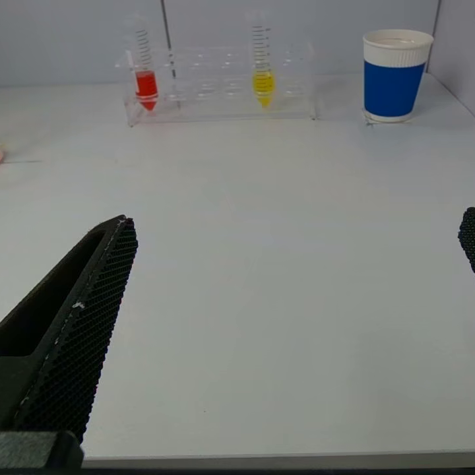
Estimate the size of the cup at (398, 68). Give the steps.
Physical span ≈ 11.0 cm
Edge pixels: (398, 30), (398, 121)
Apparent span = 121 - 30 = 91 px
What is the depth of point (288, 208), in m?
0.383
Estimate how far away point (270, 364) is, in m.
0.255
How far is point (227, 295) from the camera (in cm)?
30.2
